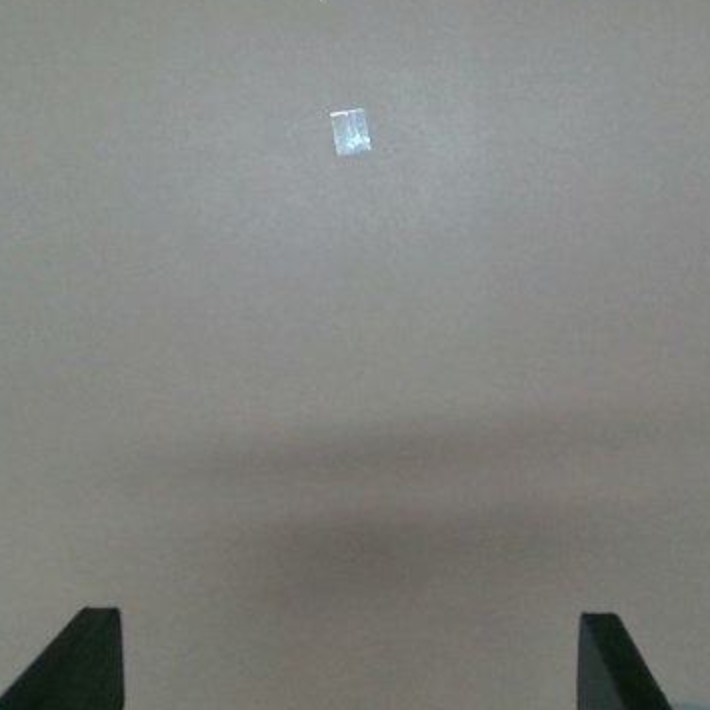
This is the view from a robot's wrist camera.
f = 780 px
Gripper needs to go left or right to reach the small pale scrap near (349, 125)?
left
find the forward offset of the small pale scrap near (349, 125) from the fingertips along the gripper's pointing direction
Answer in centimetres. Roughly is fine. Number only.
40
